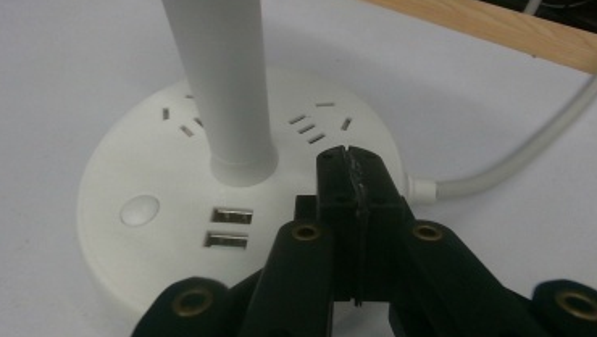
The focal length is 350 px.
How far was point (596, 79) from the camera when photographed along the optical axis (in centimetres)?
19.5

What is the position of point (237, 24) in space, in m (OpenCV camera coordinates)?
(-0.013, -0.032, 0.078)

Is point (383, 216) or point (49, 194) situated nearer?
point (383, 216)

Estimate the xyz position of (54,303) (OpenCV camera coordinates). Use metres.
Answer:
(-0.086, 0.048, 0.126)

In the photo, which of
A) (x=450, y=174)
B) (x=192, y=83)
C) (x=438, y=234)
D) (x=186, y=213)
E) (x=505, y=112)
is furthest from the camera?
(x=505, y=112)

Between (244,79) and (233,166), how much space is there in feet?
0.112

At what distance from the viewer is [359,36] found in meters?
0.228

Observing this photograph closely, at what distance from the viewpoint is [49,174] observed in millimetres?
160

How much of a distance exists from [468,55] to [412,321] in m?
0.198

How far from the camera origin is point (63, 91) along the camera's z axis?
194mm

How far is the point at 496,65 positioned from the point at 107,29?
0.250 metres

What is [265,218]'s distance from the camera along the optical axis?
4.42 inches

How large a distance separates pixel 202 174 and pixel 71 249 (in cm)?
6.3

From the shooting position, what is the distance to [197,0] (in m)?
0.072

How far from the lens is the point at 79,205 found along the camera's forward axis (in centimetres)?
11.7

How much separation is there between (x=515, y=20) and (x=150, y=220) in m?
0.313

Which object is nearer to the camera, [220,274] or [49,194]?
[220,274]

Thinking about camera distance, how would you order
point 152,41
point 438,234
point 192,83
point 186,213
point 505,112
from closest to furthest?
1. point 438,234
2. point 192,83
3. point 186,213
4. point 505,112
5. point 152,41

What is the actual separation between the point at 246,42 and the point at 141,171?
0.222ft

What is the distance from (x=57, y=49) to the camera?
0.217 m

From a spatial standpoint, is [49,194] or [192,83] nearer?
[192,83]

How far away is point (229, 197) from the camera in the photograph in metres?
0.118

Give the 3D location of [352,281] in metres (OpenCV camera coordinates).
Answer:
(0.011, 0.024, 0.074)
